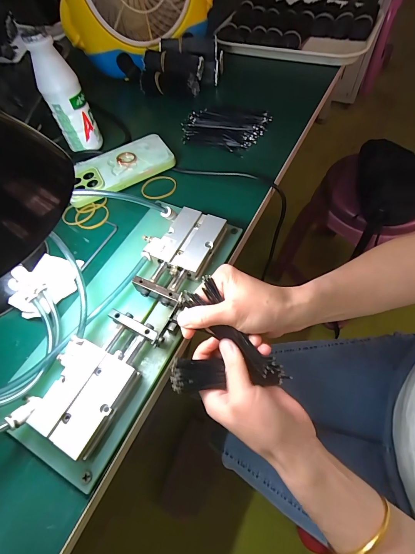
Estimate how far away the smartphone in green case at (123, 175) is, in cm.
40.4
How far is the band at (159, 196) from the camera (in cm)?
39.2
